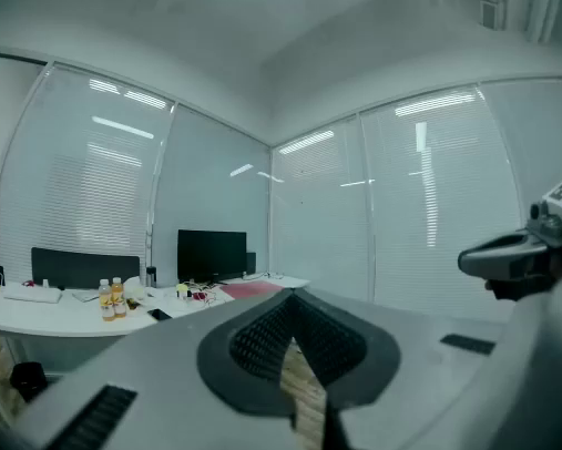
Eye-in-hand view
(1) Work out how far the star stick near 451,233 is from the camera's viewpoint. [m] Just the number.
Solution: Not visible
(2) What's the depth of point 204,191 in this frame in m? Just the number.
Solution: 1.48
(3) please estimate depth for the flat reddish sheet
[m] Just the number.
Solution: 1.44
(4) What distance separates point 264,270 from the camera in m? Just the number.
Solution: 2.00
